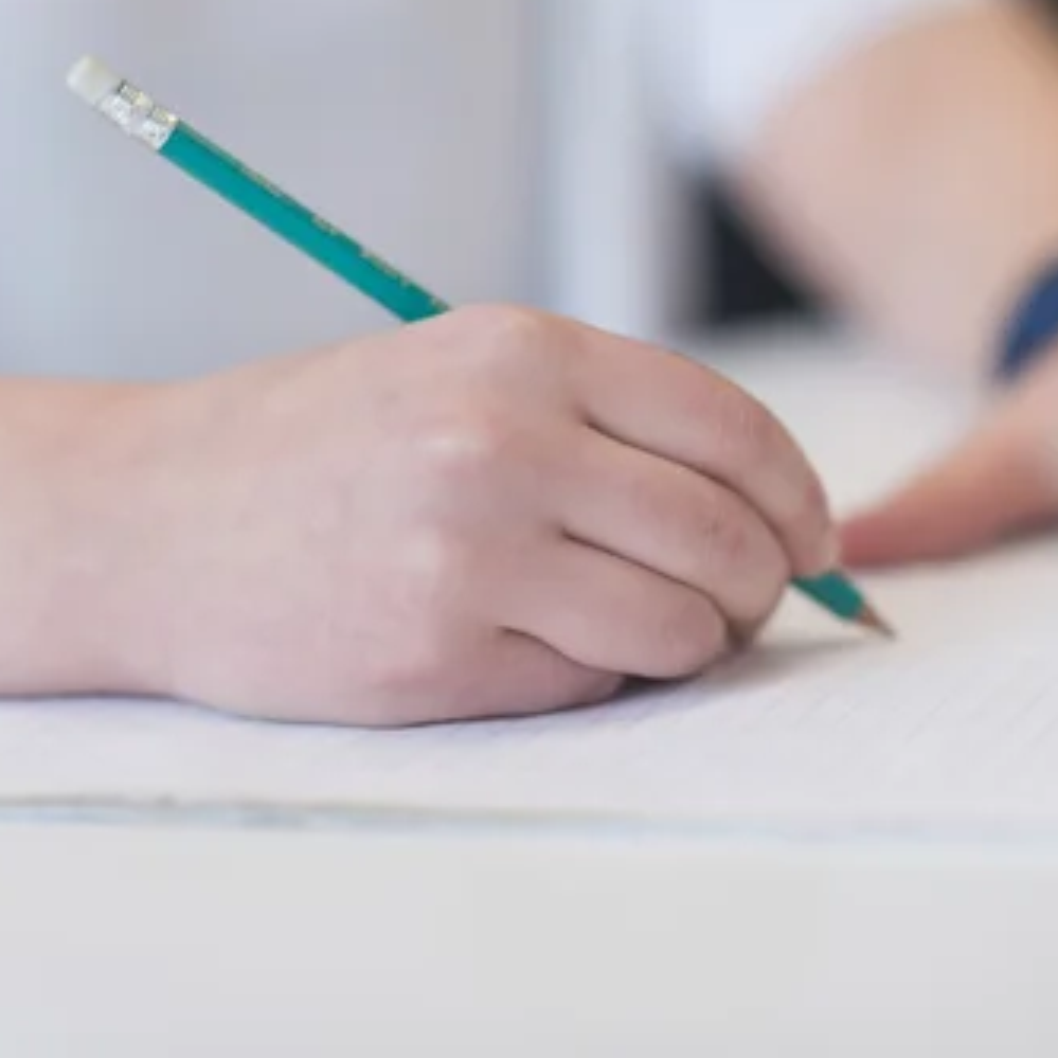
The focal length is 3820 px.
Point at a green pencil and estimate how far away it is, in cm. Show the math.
Position in the image: (328, 243)
Opposite edges: (74, 71), (888, 630)
Apparent size = sqrt((888 - 74)**2 + (630 - 71)**2) = 987 px
Physical size ~ 16.8 cm
Depth = focal length * physical size / apparent size = 3820 * 16.8 / 987 = 65.0 cm
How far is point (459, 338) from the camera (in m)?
0.65
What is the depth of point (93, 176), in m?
0.92
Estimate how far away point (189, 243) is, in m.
0.93
